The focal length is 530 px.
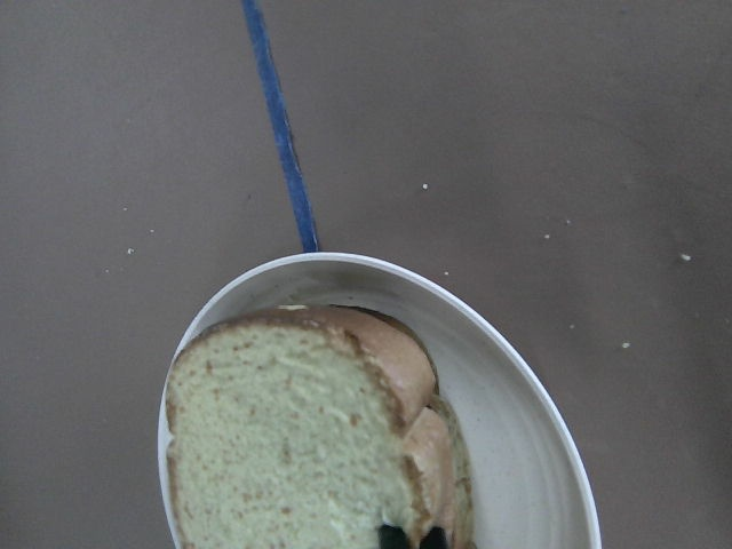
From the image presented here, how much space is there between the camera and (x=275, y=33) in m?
0.245

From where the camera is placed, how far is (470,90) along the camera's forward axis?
0.202 metres

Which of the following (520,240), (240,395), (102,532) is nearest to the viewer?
(240,395)

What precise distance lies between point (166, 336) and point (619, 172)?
0.239 metres

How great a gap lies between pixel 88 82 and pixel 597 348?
1.019 feet

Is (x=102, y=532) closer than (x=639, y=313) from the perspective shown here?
No

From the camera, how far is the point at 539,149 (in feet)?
0.628

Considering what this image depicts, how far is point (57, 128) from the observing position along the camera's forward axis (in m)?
0.332

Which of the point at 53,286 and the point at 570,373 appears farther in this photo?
the point at 53,286

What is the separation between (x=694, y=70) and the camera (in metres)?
0.167

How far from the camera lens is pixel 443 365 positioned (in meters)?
0.211

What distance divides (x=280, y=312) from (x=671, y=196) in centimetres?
13.3

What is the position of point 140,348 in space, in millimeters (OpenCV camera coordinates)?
(-131, 44, 306)

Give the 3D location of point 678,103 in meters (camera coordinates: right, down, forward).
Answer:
(0.100, -0.054, 0.169)

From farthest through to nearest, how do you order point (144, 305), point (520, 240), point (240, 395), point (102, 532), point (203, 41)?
point (102, 532)
point (144, 305)
point (203, 41)
point (520, 240)
point (240, 395)

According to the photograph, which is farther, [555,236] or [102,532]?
[102,532]

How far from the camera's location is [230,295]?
25.1 cm

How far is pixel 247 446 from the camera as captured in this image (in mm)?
174

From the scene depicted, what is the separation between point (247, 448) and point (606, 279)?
13.5 centimetres

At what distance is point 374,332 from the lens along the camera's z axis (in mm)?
164

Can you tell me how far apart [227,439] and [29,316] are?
0.855ft

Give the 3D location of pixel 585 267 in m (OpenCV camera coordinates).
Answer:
(0.077, -0.002, 0.186)

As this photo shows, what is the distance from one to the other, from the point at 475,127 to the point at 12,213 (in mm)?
329
